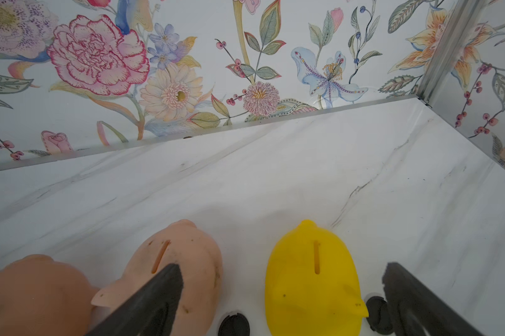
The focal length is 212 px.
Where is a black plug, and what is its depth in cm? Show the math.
Position in the image: (233, 330)
Opposite edges: (218, 330), (249, 330)
Apparent span = 249 - 218 = 31 px
True span ~ 3.7 cm
Depth = focal length * true span / apparent span = 212 * 3.7 / 31 = 25.3 cm
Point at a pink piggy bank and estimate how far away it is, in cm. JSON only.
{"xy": [186, 259], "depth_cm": 20.7}
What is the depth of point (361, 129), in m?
0.48
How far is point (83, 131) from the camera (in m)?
0.45
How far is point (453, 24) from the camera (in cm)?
48.2
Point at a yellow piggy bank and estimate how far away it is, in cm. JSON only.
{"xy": [310, 286], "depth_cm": 17.9}
